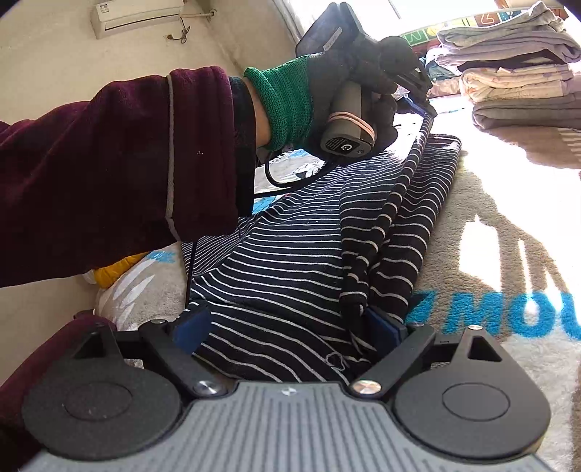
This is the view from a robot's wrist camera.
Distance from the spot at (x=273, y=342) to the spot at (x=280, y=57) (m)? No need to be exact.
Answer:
2.33 meters
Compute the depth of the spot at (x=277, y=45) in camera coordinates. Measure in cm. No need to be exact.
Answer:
178 centimeters
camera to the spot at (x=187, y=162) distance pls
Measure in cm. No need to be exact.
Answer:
15 centimeters
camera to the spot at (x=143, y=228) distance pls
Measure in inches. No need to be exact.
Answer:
6 inches
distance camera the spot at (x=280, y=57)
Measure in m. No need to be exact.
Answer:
1.85 meters
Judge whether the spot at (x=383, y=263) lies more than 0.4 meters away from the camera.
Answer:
No
